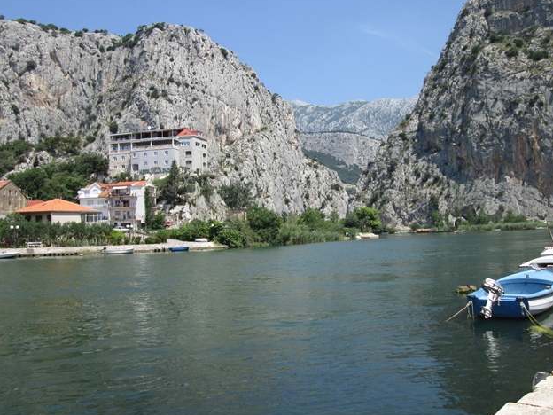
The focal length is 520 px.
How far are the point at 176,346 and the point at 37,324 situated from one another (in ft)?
28.0

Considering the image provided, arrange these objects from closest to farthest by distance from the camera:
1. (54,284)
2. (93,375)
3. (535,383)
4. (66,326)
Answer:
(535,383), (93,375), (66,326), (54,284)

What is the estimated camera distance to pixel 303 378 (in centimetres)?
1512

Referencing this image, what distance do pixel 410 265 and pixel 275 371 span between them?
32.5 m

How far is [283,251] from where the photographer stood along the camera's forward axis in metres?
73.5

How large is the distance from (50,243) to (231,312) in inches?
2363

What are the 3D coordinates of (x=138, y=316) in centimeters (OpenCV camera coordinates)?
(-673, 530, 2551)

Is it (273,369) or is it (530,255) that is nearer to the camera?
(273,369)

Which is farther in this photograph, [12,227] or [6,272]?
[12,227]

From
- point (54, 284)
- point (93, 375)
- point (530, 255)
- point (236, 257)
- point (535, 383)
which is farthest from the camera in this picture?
point (236, 257)

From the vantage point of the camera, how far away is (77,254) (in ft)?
245

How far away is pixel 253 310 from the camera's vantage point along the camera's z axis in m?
26.0

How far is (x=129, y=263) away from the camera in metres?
57.7

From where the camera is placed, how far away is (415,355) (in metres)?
17.2

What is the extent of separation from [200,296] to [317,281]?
9.25m

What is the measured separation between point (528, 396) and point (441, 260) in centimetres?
4094

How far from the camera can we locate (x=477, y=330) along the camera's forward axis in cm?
2036

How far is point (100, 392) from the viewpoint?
14313 millimetres

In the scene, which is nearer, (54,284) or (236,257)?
(54,284)

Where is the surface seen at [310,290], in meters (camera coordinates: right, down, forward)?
(2.13, 5.17, 32.49)

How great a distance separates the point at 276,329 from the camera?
21.6 m

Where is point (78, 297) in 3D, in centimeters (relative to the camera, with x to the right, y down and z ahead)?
(-1217, 553, 3209)

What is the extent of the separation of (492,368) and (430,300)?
12042 millimetres
